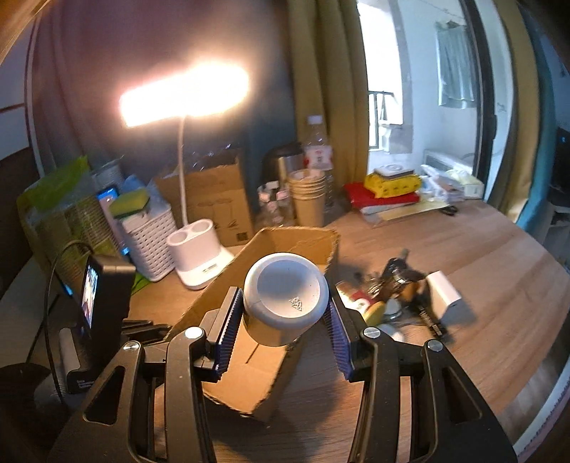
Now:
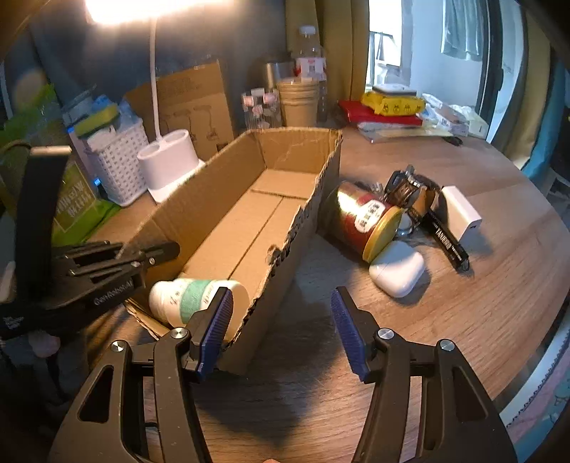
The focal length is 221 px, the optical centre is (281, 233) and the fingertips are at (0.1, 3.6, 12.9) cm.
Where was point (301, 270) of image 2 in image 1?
[308, 350]
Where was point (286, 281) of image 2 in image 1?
[297, 361]
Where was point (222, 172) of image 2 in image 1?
[242, 269]
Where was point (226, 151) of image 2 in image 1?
[244, 250]
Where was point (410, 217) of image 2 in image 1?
[400, 302]
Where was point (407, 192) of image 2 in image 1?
[396, 284]
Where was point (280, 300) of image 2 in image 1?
[292, 374]
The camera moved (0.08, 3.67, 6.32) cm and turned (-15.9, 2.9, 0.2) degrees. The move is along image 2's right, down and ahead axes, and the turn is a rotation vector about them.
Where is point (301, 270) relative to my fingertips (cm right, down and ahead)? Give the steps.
Same point in image 1: (308, 350)
Lens distortion: too large to triangulate
Depth by eye ≈ 20.2 cm
Right of the camera = (x − centre x) × depth ÷ focal length = (301 − 281) × 20.2 ÷ 221 = 1.8 cm
Down from the camera = (y − centre y) × depth ÷ focal length = (270 − 233) × 20.2 ÷ 221 = 3.4 cm
Offset = (right, down, depth) − fingertips = (1.8, 3.4, 20.2) − (0.1, 3.6, 12.9) = (1.7, -0.2, 7.3) cm
Would closing now pinch that exact spot? no
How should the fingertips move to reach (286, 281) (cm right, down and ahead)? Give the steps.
Same point in image 1: (297, 361)
Lens distortion: too large to triangulate
Depth by eye ≈ 17.0 cm
Right of the camera = (x − centre x) × depth ÷ focal length = (286 − 281) × 17.0 ÷ 221 = 0.4 cm
Down from the camera = (y − centre y) × depth ÷ focal length = (281 − 233) × 17.0 ÷ 221 = 3.7 cm
Offset = (right, down, depth) − fingertips = (0.4, 3.7, 17.0) − (0.1, 3.6, 12.9) = (0.3, 0.1, 4.1) cm
Would closing now pinch that exact spot? no
